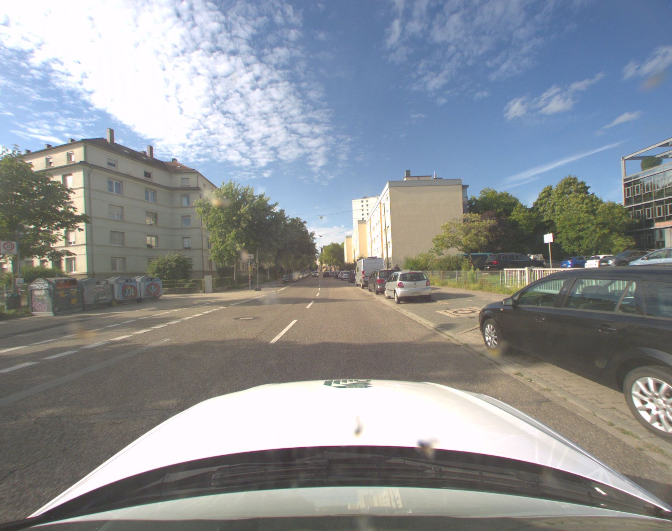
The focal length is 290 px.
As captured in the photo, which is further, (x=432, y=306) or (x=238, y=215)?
(x=238, y=215)

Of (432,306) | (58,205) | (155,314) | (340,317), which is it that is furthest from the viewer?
(58,205)

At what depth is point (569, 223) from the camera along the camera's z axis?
41.8 m

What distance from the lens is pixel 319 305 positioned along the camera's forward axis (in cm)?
1320

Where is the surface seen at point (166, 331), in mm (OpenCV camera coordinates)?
(-4575, 1770, 7929)

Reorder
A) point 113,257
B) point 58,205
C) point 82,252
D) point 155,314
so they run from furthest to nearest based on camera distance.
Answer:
point 113,257 > point 82,252 > point 58,205 > point 155,314

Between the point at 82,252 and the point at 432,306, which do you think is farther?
the point at 82,252

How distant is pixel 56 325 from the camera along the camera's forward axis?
10.4m

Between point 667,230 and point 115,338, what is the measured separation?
60462 millimetres

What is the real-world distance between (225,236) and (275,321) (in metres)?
23.4

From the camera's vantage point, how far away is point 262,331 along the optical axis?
7.45m

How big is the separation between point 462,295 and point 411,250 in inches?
1399

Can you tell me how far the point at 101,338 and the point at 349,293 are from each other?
14.4m

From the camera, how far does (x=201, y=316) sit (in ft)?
34.4

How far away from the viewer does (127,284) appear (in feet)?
57.2

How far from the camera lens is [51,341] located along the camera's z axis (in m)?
7.43

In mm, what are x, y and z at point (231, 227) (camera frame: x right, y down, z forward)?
(-10486, -3699, 29443)

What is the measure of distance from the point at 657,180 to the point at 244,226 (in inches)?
2202

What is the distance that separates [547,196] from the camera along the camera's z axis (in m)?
50.9

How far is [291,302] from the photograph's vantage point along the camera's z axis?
14631 mm

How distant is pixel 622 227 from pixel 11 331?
2373 inches

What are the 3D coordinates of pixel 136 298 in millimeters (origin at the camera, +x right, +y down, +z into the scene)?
(-12231, 2023, 18091)

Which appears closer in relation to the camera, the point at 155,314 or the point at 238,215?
the point at 155,314
